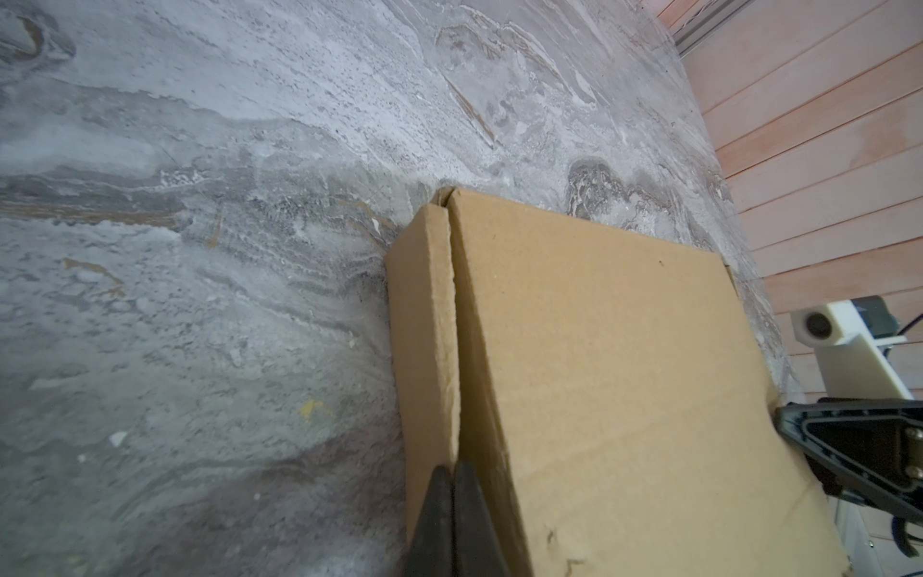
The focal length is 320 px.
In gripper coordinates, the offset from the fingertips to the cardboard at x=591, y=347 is 2 inches right, 0 inches up and 2 inches forward.
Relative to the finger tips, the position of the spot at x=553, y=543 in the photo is lower.
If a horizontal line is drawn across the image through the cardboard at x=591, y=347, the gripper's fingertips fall below it.
